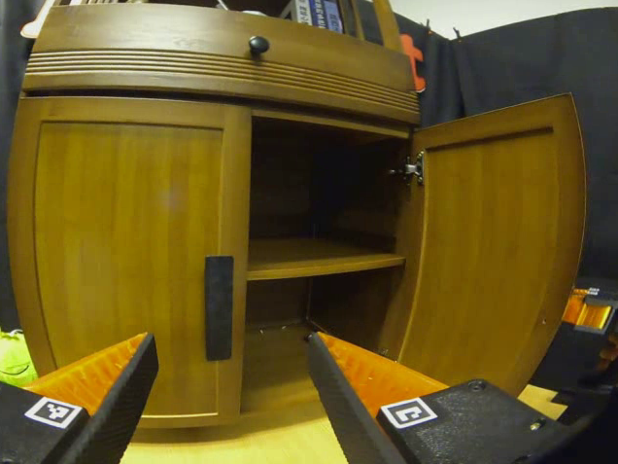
straight-line distance the spot at x=306, y=158 to the shoe cabinet seen at x=216, y=61 (cm) = 42.1
the shoe cabinet seen at x=216, y=61 camera distance (cm) = 28.5
the spot at x=210, y=77 to the spot at x=127, y=390 straight line (cm) = 32.8
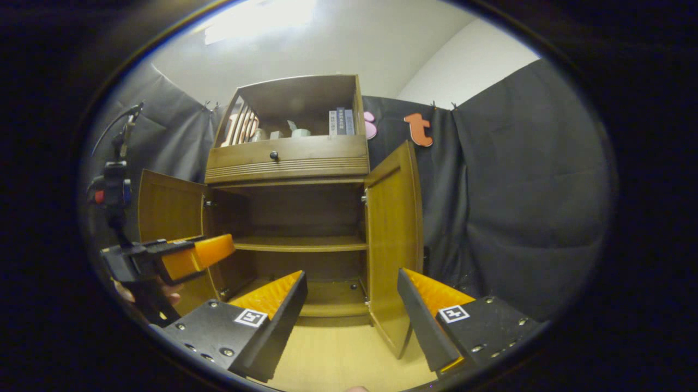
straight-line distance the bare inner shelf seen at x=300, y=245 to the wooden shoe cabinet seen at x=286, y=160 (cm) = 29.7
the wooden shoe cabinet seen at x=286, y=160 camera distance (cm) = 48.2
the spot at x=459, y=183 to the spot at x=344, y=280 straight line (cm) = 93.9
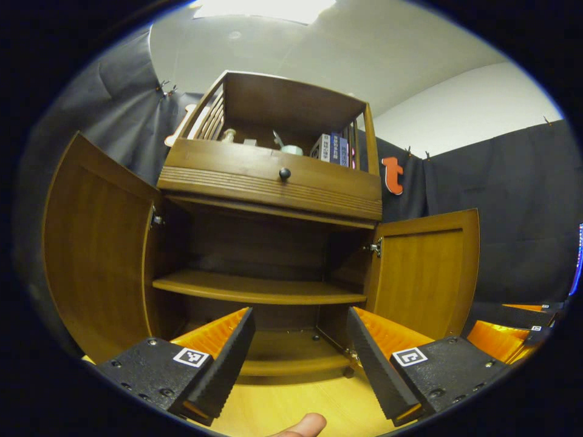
straight-line distance the wooden shoe cabinet seen at x=271, y=181 to the bare inner shelf seen at x=253, y=289 (cm) = 28.9
the bare inner shelf seen at x=253, y=289 camera distance (cm) = 43.4
the spot at x=283, y=229 to the spot at x=153, y=273 straight line (cm) = 47.8
